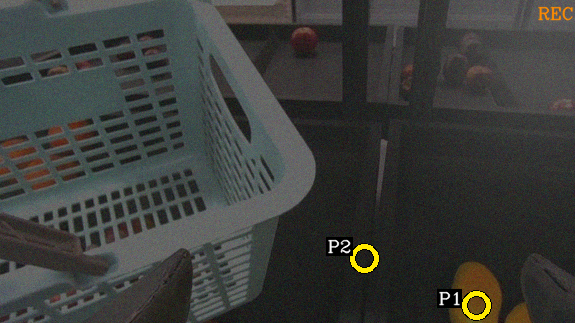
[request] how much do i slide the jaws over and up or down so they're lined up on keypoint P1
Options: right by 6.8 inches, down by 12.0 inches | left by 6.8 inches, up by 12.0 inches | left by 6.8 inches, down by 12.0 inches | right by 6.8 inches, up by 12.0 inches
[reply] right by 6.8 inches, down by 12.0 inches
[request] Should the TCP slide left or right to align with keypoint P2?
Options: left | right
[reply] right
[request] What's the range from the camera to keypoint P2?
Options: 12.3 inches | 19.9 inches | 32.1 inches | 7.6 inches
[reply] 19.9 inches
